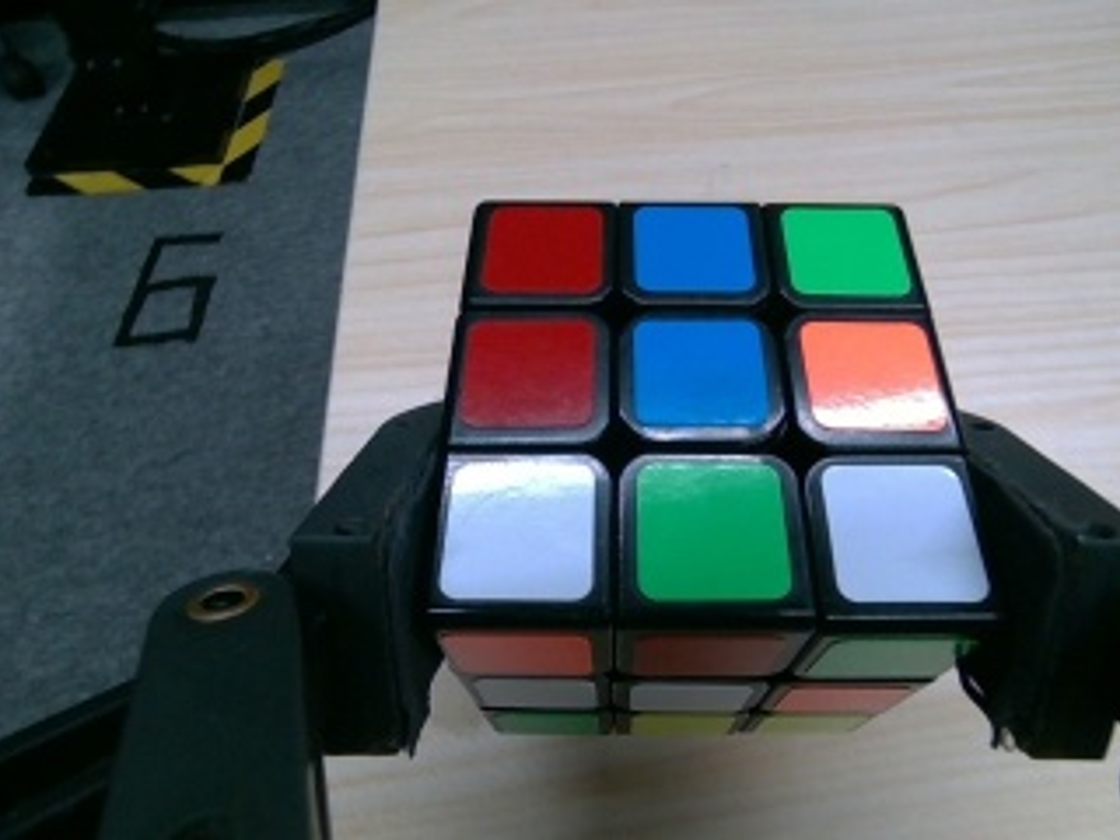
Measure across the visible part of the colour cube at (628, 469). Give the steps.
Actual size ≈ 5.2 cm
Edges: (446, 469), (964, 469)
Size in pixels = 964 − 446 = 518 px
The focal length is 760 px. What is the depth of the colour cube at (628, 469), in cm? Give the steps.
Distance from the camera = focal length × actual size ÷ size in pixels = 760 × 5.2 ÷ 518 = 7.6 cm
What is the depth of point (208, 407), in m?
0.947
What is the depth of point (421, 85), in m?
0.265
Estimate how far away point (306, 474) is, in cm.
89.6
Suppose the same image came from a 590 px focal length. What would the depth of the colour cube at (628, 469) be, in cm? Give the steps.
Distance from the camera = focal length × actual size ÷ size in pixels = 590 × 5.2 ÷ 518 = 5.9 cm
